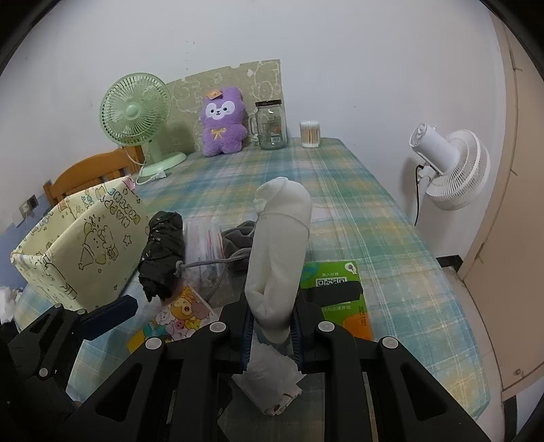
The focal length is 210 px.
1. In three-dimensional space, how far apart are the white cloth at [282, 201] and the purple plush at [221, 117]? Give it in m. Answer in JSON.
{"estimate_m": 0.539}
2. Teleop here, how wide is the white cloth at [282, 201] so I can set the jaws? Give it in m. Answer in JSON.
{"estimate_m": 0.026}
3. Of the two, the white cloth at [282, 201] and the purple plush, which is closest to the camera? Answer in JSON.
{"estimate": "white cloth"}
